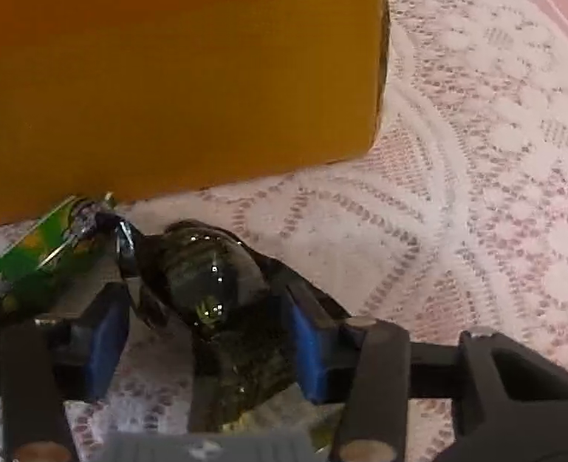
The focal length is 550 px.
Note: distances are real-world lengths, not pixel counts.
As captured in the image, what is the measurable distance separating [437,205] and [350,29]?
0.072m

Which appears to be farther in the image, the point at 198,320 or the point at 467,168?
the point at 467,168

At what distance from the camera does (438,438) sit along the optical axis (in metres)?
0.141

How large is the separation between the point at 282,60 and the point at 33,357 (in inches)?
4.55

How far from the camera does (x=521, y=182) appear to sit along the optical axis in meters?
0.198

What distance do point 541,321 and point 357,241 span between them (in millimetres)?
69

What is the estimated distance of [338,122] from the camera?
18.9 centimetres

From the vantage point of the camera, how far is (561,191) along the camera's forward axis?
0.195m

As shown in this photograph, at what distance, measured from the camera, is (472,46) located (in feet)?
0.800

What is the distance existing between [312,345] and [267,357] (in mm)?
32

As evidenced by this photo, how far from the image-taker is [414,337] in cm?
16.8

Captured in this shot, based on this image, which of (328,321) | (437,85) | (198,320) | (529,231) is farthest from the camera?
(437,85)

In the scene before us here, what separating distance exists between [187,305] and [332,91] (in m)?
0.087

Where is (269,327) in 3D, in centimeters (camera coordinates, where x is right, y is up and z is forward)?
(-0.3, -2.3, 13.3)

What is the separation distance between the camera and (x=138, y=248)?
0.451 ft

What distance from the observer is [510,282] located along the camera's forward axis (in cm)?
17.6

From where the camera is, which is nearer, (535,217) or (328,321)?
(328,321)

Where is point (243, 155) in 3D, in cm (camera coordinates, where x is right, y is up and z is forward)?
(-1.4, 2.6, 19.2)

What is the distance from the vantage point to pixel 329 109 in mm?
183

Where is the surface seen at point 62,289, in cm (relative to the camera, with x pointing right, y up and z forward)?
(-7.1, -2.0, 16.9)

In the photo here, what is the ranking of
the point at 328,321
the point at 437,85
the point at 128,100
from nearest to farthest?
the point at 328,321
the point at 128,100
the point at 437,85

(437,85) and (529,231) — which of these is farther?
(437,85)
